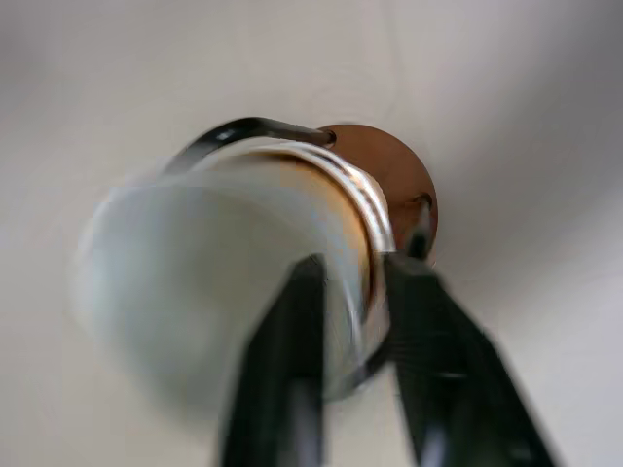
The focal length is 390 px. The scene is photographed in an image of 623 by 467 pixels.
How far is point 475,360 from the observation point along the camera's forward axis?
65 millimetres

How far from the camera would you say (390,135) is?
21.3 cm

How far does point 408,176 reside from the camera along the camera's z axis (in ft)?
0.69

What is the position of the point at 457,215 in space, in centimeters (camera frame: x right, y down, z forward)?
(8.1, -1.1, 21.5)

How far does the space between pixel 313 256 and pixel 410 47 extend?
0.544 feet

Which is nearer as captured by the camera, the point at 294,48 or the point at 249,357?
the point at 249,357

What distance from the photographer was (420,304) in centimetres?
7.6

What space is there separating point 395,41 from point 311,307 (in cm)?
18.4

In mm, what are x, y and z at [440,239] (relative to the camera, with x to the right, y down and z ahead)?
(74, 3, 220)

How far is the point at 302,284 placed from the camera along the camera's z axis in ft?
0.26

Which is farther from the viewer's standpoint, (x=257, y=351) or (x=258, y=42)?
(x=258, y=42)

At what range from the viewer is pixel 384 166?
212mm

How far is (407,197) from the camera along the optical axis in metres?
0.21

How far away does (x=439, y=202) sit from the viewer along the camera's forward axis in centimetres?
21.6

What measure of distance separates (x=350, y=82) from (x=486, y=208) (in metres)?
0.10
